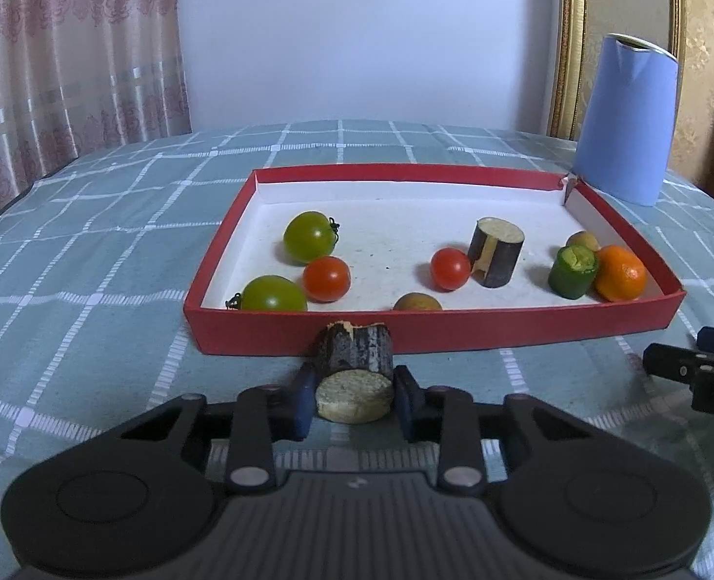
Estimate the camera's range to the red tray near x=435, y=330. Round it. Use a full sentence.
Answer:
The distance between the lens and the red tray near x=435, y=330 is 17 cm.
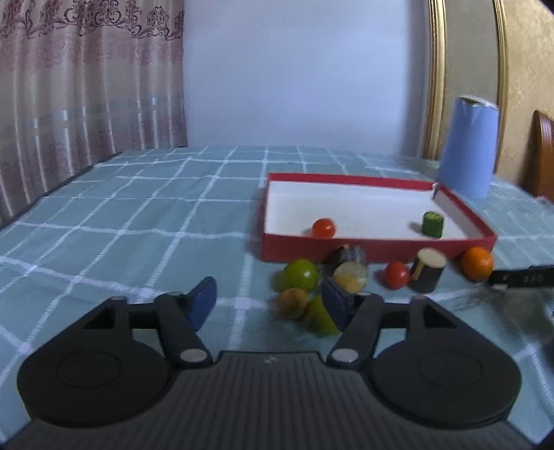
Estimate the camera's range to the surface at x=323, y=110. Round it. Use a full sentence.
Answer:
The distance between the lens and the surface at x=323, y=110 is 110 cm.
